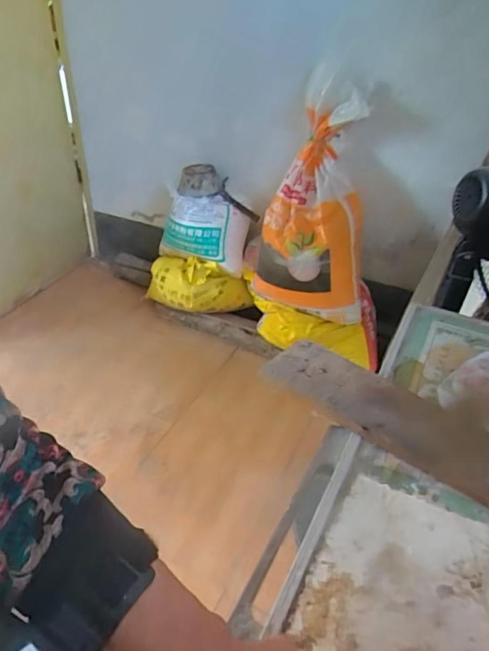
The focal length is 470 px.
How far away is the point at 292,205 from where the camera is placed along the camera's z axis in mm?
1586

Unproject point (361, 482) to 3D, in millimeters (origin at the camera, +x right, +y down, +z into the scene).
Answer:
(124, 167, 501)

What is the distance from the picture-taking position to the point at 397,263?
6.005 feet

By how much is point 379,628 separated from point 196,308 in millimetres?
1568

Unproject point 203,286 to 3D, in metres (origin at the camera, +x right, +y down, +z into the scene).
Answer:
(-0.161, -0.153, 1.846)

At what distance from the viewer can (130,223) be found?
2.268m

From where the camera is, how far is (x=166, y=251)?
6.407ft

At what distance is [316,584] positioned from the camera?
0.413 m

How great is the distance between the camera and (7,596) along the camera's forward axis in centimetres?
24.3

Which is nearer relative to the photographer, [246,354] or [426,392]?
[426,392]

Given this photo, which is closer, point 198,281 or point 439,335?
point 439,335

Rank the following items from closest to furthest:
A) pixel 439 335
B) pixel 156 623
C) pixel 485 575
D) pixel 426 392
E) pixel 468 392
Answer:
pixel 156 623
pixel 485 575
pixel 468 392
pixel 426 392
pixel 439 335

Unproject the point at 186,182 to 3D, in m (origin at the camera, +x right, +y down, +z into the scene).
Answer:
(-0.222, -0.545, 1.790)

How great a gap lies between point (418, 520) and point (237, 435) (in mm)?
1226

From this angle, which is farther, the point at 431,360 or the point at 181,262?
the point at 181,262

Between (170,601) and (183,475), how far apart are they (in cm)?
149.9

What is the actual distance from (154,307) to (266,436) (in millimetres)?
839

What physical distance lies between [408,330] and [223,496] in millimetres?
1135

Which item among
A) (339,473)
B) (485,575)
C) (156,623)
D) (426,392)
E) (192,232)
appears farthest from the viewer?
(192,232)

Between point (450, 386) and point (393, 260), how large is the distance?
133.5 cm

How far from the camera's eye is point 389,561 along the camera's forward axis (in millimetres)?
429

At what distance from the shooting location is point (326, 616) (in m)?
0.390

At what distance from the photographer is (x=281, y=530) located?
46.0 cm
